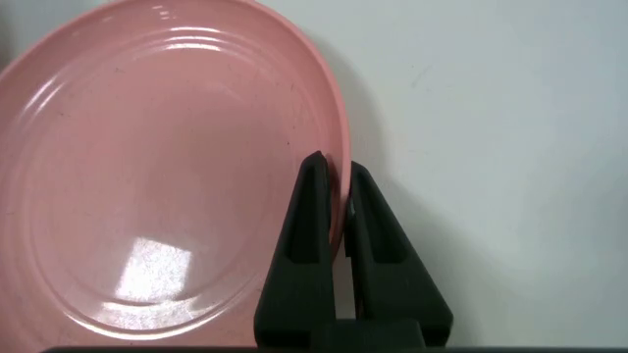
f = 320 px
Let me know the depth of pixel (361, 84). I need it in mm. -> 162 mm
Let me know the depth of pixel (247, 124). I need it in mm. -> 148 mm
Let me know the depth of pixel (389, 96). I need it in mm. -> 158 mm
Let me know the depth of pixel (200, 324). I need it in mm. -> 121 mm
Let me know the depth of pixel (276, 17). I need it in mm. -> 137 mm
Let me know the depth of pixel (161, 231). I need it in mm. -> 136 mm
